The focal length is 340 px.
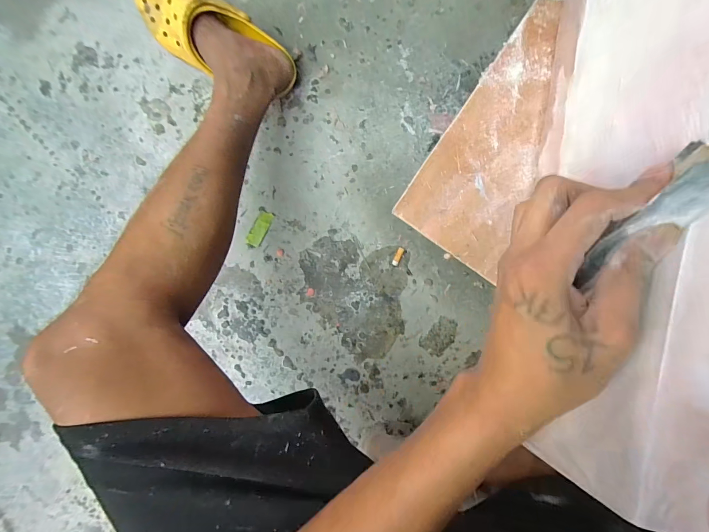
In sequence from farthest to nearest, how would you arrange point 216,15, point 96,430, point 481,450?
point 216,15 → point 96,430 → point 481,450

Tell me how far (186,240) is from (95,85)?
0.456 metres

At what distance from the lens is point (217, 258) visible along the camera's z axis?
15.76 inches

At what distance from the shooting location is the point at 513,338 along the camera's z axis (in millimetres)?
183

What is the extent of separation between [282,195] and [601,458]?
1.727 ft

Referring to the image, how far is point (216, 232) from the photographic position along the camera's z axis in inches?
15.47

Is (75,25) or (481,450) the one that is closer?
(481,450)

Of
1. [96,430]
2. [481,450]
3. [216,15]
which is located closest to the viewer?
[481,450]

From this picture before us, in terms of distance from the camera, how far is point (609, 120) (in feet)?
0.756

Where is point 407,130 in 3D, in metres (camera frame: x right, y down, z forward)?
(0.089, -0.230, 0.570)

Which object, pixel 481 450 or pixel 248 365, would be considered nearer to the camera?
pixel 481 450

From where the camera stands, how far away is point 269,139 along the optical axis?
0.579 meters

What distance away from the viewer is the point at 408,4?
1.847ft

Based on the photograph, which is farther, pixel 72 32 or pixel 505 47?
pixel 72 32

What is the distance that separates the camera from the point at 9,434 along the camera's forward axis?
60.6cm

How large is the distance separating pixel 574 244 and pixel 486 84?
212 millimetres

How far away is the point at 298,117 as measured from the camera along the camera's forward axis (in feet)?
1.886

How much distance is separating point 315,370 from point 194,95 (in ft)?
1.712

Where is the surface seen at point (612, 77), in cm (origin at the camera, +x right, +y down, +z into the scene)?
(17.9, -13.0, 23.3)

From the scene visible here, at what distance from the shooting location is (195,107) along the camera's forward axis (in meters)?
0.584

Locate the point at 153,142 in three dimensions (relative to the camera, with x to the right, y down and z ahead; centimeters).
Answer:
(-35.3, -21.6, 58.9)

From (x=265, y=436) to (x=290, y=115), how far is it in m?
0.491

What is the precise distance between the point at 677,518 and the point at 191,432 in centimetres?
33.8
